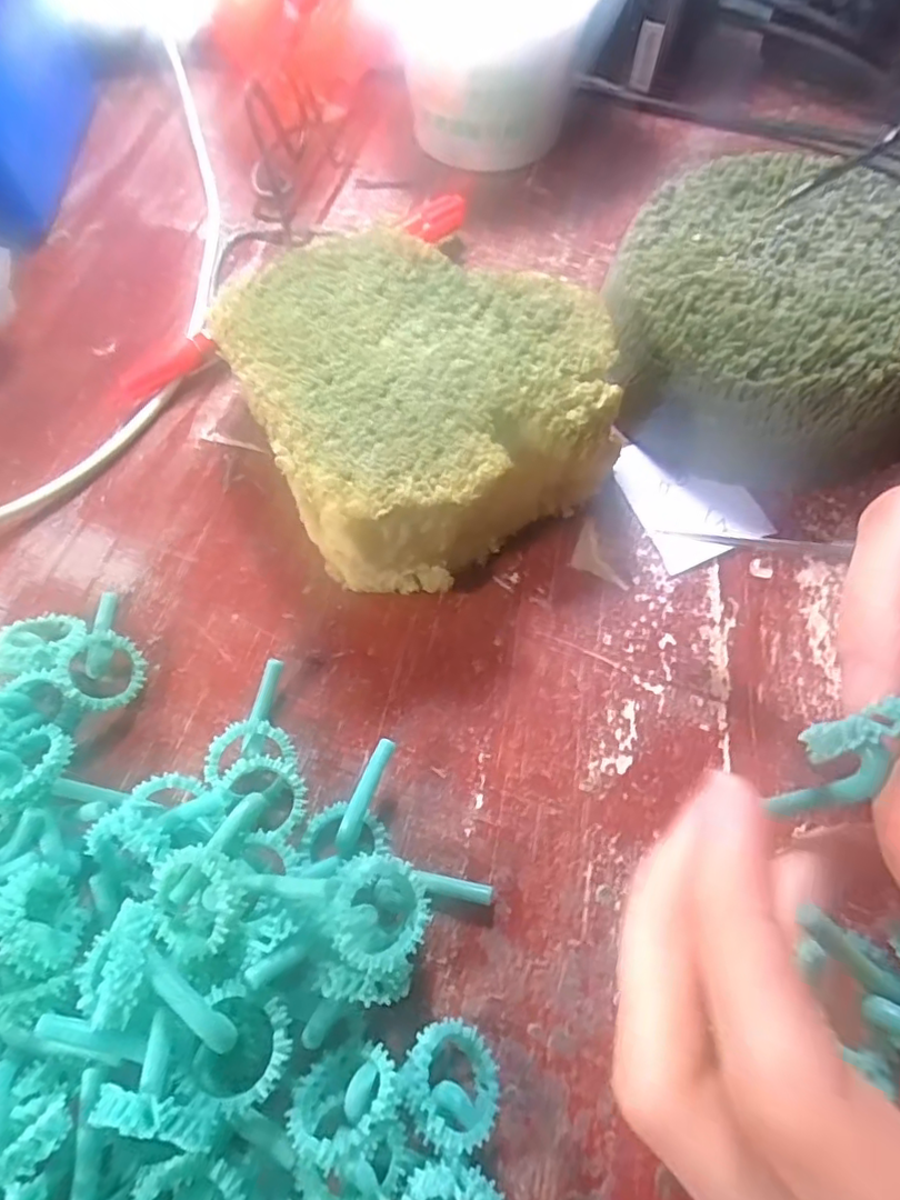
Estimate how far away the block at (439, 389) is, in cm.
19.0
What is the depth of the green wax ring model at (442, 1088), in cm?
12.7
